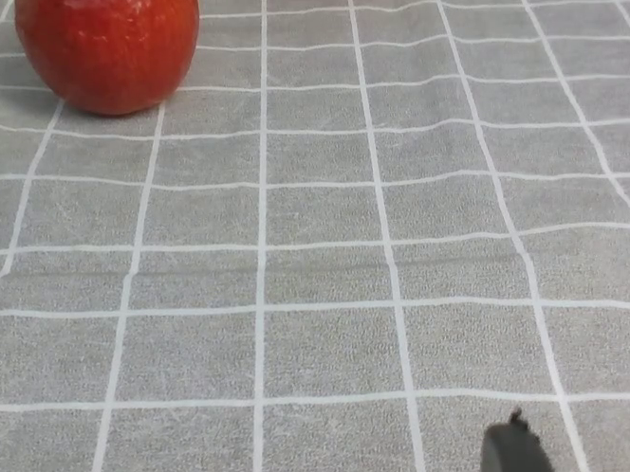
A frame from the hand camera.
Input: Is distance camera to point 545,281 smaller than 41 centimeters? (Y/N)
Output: Y
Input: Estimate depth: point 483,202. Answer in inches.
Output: Point 483,202 sits about 13.7 inches away.
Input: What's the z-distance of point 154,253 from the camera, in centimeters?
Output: About 32.3 centimeters.
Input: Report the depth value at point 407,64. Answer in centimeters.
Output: Its depth is about 43.0 centimeters.
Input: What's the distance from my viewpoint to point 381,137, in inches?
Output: Approximately 15.1 inches.
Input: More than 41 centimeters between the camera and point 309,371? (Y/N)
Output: N
